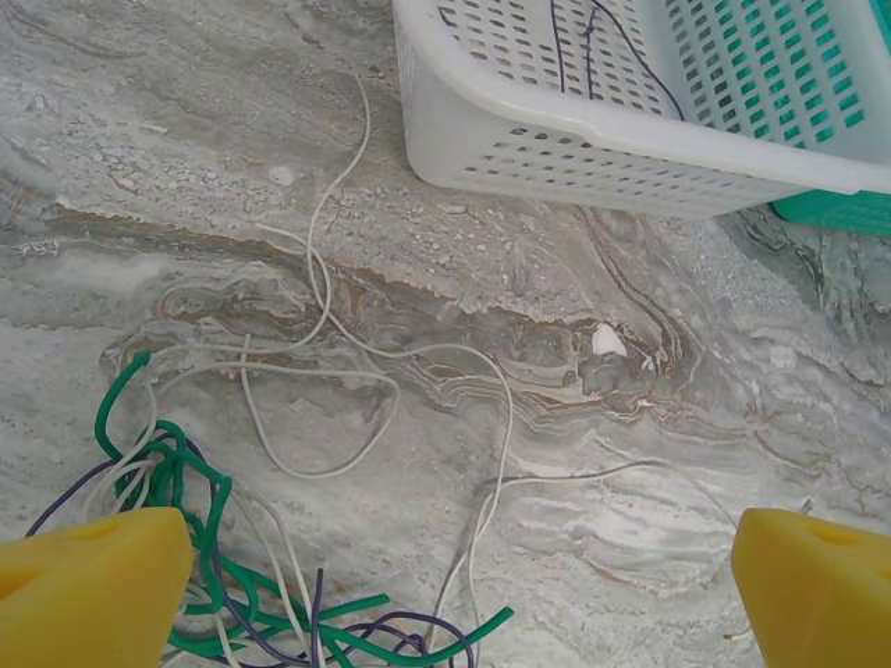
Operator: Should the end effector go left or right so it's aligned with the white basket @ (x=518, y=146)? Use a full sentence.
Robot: To line up with the white basket @ (x=518, y=146), the gripper must shift right.
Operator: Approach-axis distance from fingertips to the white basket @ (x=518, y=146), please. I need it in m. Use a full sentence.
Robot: The forward offset of the white basket @ (x=518, y=146) from the gripper's fingertips along the gripper's axis is 0.156 m.
